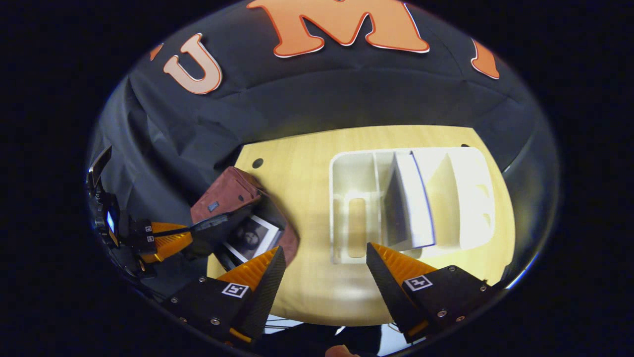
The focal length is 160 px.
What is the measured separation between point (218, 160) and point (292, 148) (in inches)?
14.47

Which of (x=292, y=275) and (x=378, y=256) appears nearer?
(x=378, y=256)

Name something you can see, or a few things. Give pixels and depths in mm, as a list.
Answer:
- pale wooden tabletop [306, 287]: 360 mm
- cream bookshelf [346, 208]: 437 mm

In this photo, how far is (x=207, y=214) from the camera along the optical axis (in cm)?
44.0

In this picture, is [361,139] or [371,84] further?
[361,139]

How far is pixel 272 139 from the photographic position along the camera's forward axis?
66.6 centimetres

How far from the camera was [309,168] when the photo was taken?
0.557m

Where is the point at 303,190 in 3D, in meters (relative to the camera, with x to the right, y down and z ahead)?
(-0.048, 0.030, 0.521)

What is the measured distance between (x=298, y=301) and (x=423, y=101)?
802 millimetres

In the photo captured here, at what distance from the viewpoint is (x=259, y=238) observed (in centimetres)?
41.0

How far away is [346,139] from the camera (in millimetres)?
582

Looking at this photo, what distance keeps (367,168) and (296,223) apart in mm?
280

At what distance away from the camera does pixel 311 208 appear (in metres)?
0.479

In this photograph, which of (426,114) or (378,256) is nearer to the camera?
(378,256)

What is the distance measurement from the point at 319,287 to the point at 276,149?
59.9 centimetres

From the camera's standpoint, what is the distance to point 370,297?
0.295 meters

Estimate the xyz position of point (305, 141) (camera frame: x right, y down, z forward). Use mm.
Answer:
(-51, -186, 628)

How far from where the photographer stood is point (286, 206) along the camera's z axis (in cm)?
50.9
